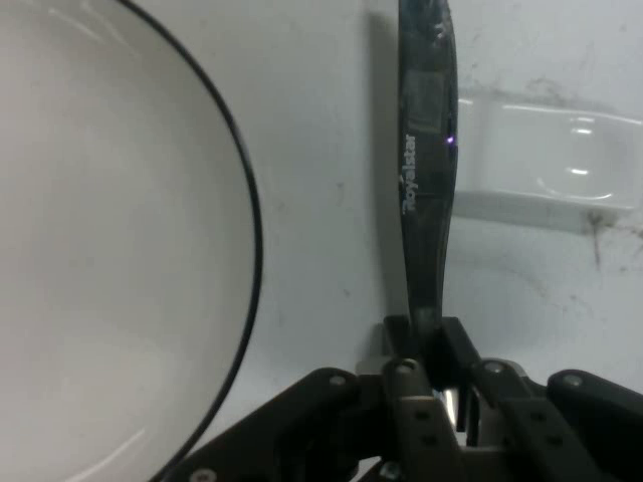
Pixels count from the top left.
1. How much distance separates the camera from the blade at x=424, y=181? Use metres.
0.174 m
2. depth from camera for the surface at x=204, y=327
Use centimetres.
21.5 cm
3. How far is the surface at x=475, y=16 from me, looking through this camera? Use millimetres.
219 mm
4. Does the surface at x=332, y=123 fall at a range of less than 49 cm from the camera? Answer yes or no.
yes
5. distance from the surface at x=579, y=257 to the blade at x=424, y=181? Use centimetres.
7.9 cm
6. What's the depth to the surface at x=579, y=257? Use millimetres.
217 mm
